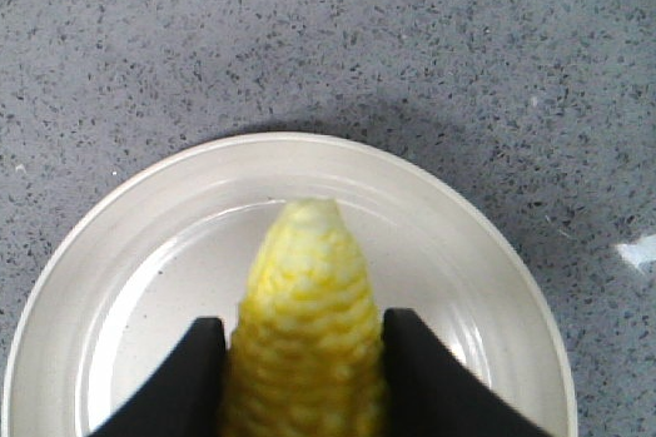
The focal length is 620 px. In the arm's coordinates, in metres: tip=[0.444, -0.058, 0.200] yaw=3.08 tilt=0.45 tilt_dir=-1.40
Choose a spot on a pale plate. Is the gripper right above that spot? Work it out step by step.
Pale plate: at (159, 256)
Spot straight below the gripper: (304, 353)
Offset right in the picture ~ -0.066 m
Offset up in the picture ~ 0.014 m
Picture right, in the arm's axes = (cos(yaw), sin(yaw)) = (cos(3.08), sin(3.08)) = (-0.998, 0.062)
Picture up, in the arm's axes = (-sin(yaw), cos(yaw)) = (-0.062, -0.998)
Move = offset right * picture right + offset up * picture up = -0.066 * (-0.998, 0.062) + 0.014 * (-0.062, -0.998) = (0.065, -0.018) m
New position = tip + move = (0.444, -0.058) + (0.065, -0.018) = (0.509, -0.076) m
Distance to move = sqrt(0.065**2 + (-0.018)**2) = 0.067 m
Lined up (within 0.02 m)? 0.067 >= 0.02, so no
